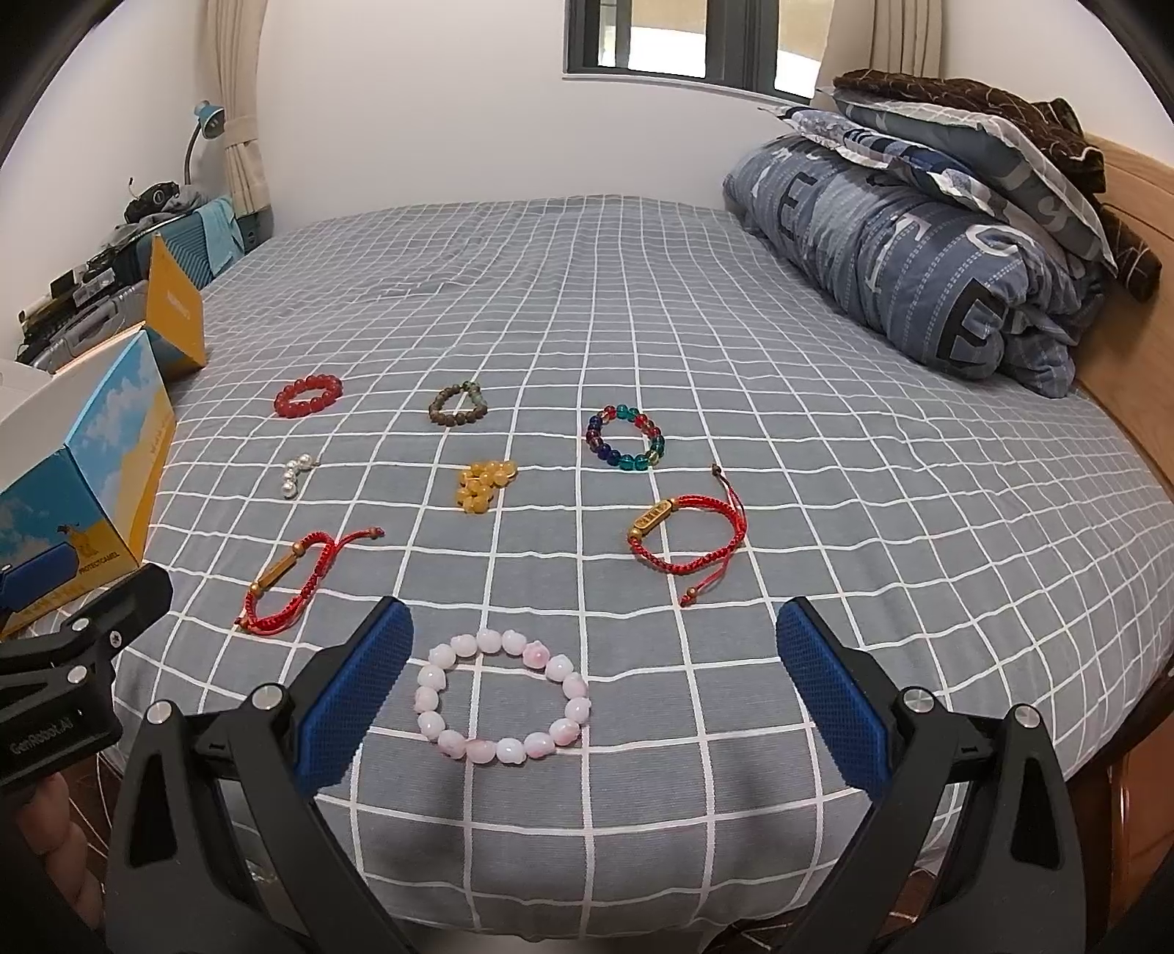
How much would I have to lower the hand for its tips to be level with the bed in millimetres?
79 millimeters

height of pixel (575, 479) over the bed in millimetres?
0 millimeters

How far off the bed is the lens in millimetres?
190 millimeters

